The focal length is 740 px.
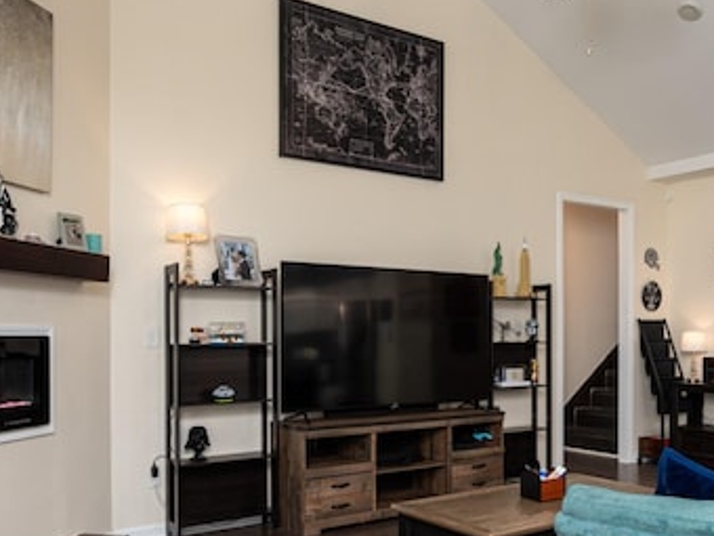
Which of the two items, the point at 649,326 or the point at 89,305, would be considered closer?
the point at 89,305

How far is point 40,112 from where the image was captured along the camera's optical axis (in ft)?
13.6

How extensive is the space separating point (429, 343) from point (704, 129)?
10.5 ft

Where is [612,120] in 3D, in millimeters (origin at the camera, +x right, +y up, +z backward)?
(2334, 1347, -6598)

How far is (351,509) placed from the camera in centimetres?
456

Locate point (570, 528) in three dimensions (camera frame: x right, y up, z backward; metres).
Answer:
(0.65, -0.80, -2.13)

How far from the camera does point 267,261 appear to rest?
4.99m

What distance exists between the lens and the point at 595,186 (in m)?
6.56

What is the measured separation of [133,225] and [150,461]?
140 cm

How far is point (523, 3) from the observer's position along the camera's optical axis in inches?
231

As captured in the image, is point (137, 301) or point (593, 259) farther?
point (593, 259)

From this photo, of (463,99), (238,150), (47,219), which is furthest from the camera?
(463,99)

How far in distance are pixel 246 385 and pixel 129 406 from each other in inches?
26.8

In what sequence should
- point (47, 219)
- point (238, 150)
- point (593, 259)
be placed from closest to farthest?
point (47, 219) → point (238, 150) → point (593, 259)

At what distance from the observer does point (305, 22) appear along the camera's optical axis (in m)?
5.22

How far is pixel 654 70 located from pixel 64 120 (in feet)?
13.9

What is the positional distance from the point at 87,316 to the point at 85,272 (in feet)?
1.07

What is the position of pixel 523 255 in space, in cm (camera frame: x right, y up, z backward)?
(136, 10, -588)

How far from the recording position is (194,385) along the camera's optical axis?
4631 millimetres

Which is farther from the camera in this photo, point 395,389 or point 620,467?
point 620,467

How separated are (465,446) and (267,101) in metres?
2.72

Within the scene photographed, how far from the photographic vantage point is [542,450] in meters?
5.93

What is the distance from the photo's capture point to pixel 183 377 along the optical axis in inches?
182
